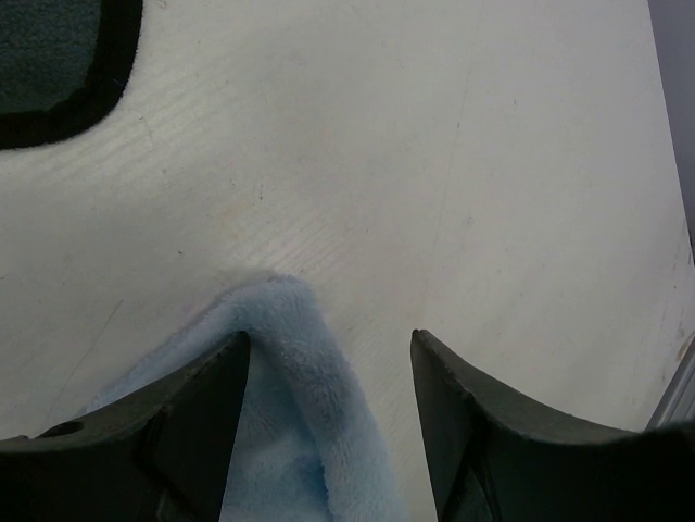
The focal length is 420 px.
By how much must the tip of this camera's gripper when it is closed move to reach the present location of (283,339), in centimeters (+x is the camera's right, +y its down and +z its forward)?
(-1.8, 0.4, 1.1)

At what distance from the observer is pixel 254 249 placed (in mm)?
161

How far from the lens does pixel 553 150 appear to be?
263mm

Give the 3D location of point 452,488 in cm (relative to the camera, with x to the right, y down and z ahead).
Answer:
(2.2, 4.9, 9.3)

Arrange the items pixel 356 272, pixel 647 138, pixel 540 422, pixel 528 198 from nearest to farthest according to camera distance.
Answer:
pixel 540 422 → pixel 356 272 → pixel 528 198 → pixel 647 138

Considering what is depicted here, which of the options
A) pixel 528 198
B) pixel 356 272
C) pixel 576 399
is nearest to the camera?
pixel 356 272

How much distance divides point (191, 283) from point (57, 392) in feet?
0.169

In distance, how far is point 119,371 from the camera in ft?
0.454

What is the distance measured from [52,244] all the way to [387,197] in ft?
0.419

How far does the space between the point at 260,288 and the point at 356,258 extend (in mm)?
46

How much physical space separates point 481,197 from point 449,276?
0.048 m

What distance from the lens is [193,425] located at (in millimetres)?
92

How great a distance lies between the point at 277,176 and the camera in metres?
0.163

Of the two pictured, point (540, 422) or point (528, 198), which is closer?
point (540, 422)

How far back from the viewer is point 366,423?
0.184 meters

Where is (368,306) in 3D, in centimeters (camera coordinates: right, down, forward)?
(0.6, 1.9, 19.3)

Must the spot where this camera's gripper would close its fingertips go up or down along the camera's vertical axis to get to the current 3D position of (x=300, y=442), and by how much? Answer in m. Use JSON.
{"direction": "down", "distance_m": 0.046}

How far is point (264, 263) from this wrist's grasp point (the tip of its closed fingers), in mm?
39

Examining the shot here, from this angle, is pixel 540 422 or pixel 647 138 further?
pixel 647 138

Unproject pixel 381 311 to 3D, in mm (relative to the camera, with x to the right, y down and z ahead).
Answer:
(13, 22, 198)

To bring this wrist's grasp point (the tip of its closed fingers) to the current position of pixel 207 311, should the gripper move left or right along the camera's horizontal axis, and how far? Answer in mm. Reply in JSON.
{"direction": "left", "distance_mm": 45}

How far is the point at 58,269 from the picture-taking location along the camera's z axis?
0.415 feet

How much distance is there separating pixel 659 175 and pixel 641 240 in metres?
0.060

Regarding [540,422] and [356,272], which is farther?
[356,272]

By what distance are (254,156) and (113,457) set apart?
118mm

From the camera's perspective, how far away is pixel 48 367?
0.127 metres

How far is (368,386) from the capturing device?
0.648 ft
